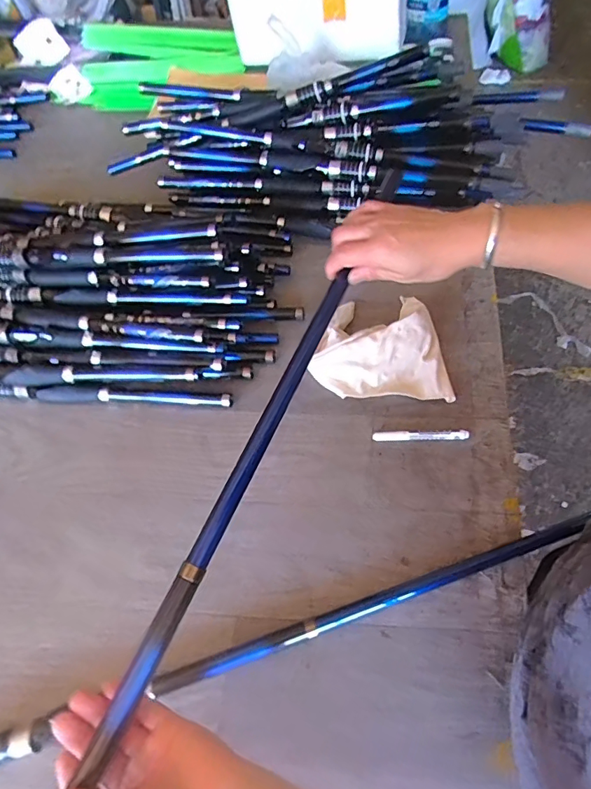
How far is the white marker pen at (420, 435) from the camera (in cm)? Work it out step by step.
Edge pixels: (371, 437), (469, 435)
Physical span across the line of sight ≈ 12.7 cm
Span in the image = √((469 - 371)² + (437 - 435)²) = 98 px
Focal length ≈ 470 px
Distance = focal length × physical span / span in the image = 470 × 12.7 / 98 = 60.9 cm
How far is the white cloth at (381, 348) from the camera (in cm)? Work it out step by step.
Edge pixels: (307, 368), (446, 368)
Physical span across the line of sight ≈ 19.8 cm
Span in the image = 446 - 307 = 139 px
Distance = focal length × physical span / span in the image = 470 × 19.8 / 139 = 66.9 cm
